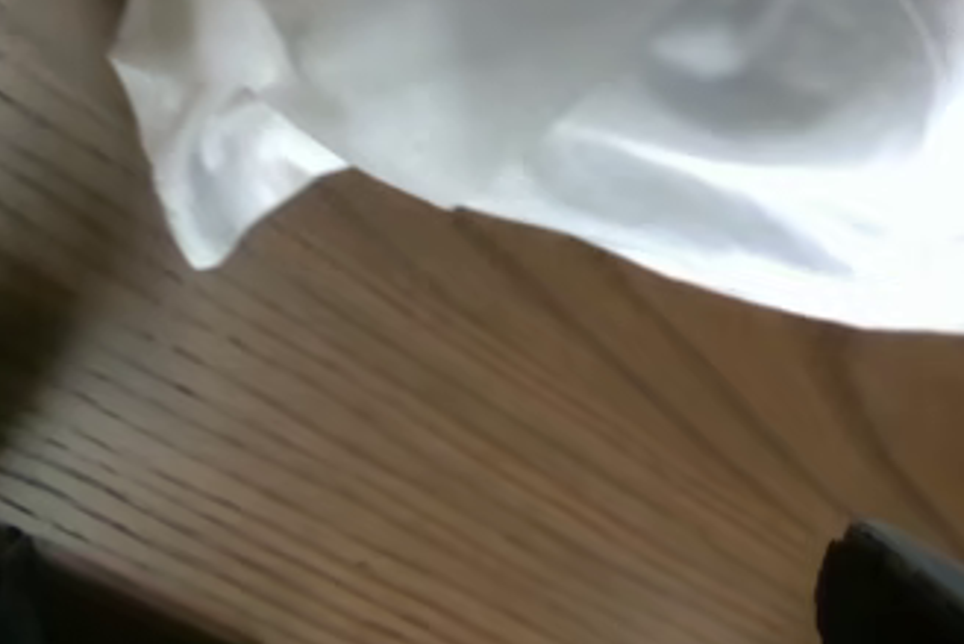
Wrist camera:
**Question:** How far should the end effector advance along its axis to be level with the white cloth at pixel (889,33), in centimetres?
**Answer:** Around 8 cm to go.

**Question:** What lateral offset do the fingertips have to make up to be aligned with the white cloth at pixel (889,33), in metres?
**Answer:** Maybe 0.07 m to the right.

